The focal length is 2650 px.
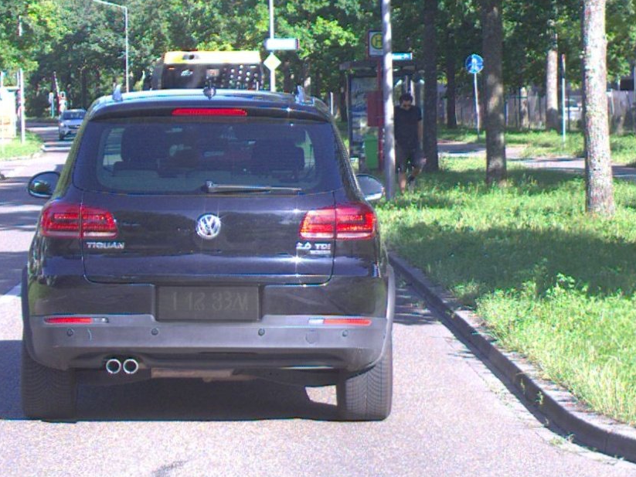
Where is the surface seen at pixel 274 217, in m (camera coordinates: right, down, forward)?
(-0.20, -0.10, 12.19)

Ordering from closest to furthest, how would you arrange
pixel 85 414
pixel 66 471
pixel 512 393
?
pixel 66 471
pixel 85 414
pixel 512 393

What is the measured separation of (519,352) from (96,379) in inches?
189

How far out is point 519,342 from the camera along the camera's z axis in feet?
55.1

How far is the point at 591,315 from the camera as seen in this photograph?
17091 millimetres

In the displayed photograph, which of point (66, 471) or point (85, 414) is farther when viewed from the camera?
point (85, 414)

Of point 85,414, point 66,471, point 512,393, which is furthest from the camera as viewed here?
point 512,393

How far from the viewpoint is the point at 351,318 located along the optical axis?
1217 cm

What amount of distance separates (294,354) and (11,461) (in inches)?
54.3

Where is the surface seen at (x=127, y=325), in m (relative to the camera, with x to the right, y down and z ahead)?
(-0.87, 0.39, 12.14)

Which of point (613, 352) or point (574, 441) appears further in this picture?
point (613, 352)

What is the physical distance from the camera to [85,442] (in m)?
12.4

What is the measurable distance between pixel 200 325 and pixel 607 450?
78.9 inches

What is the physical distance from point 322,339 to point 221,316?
0.50m

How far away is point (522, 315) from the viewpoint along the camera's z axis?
58.7 feet

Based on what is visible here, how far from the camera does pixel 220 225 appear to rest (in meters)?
12.0

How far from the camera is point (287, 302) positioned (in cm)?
1187

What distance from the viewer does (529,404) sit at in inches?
564

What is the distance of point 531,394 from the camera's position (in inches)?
587

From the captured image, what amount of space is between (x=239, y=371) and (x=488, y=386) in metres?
3.35

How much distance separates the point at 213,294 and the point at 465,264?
12.2 metres

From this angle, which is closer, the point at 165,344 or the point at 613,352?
the point at 165,344

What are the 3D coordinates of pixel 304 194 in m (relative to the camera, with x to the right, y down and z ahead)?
(-0.06, -0.20, 12.11)
